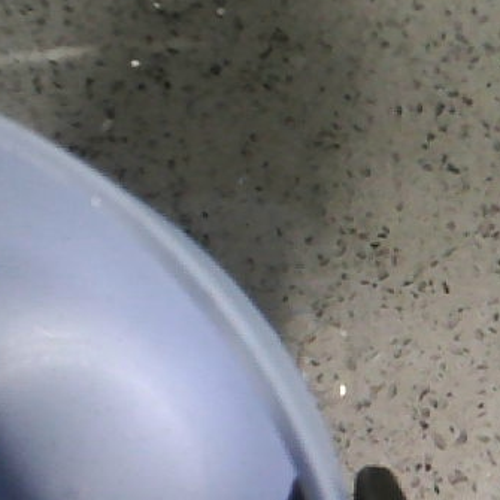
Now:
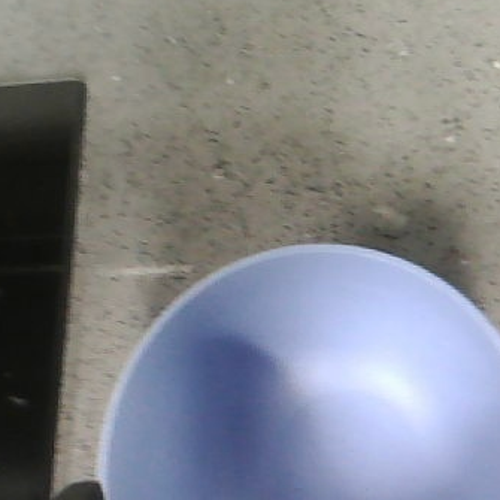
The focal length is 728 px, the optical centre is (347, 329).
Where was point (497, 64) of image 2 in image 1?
out of view
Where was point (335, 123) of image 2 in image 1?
out of view
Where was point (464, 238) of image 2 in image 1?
[298, 14]
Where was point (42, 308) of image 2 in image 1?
out of view
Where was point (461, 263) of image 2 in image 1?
[295, 65]
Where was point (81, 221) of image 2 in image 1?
out of view
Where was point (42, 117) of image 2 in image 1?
out of view
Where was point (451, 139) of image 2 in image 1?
out of view
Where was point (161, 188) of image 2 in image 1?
out of view
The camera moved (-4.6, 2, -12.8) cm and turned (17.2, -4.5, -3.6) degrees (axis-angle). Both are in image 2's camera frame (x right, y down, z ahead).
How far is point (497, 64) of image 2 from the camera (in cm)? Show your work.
In image 1: out of view, so can't triangulate
Estimated depth ≈ 33.7 cm
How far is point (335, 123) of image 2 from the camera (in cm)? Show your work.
In image 1: out of view, so can't triangulate
Estimated depth ≈ 34.4 cm
